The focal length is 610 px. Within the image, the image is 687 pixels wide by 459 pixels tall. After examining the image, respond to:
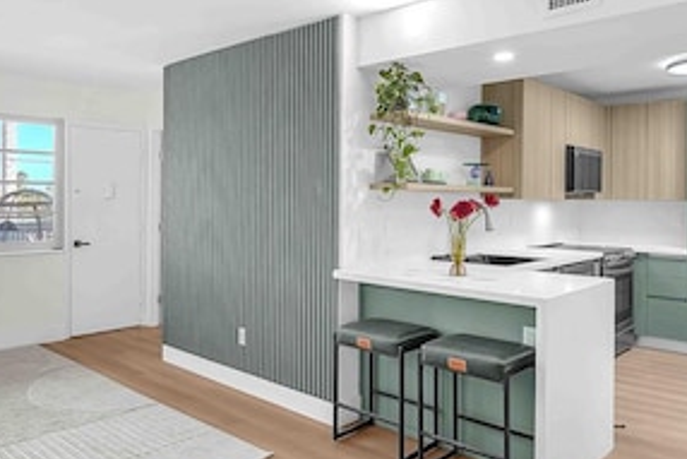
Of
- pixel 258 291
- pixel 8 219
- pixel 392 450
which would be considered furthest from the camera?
pixel 8 219

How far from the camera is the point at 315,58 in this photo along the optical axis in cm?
386

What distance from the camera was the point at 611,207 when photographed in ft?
21.9

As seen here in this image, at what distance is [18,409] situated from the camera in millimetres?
3813

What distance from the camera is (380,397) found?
3827 millimetres

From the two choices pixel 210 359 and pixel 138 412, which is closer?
pixel 138 412

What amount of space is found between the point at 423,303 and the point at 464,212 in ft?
1.91

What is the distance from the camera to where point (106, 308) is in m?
6.02

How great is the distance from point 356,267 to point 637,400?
2164mm

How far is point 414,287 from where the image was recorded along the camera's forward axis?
3360 millimetres

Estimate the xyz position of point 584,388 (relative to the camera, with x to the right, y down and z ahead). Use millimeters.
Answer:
(1164, 775, 3256)

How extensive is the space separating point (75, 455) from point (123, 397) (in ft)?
3.09

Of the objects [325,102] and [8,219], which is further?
[8,219]

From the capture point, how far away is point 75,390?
4.22 metres

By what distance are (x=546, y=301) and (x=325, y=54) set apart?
1974 millimetres

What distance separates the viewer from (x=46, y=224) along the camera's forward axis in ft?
18.4

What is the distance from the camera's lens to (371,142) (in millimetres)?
3939

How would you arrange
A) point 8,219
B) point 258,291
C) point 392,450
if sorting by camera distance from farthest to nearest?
point 8,219 → point 258,291 → point 392,450

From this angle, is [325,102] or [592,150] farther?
[592,150]

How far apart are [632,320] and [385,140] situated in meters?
3.31

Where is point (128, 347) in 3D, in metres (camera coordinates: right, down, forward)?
(-2.00, 1.06, 5.47)

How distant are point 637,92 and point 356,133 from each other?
375 cm

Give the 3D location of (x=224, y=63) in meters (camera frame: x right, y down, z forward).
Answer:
(-0.92, -1.25, 4.45)
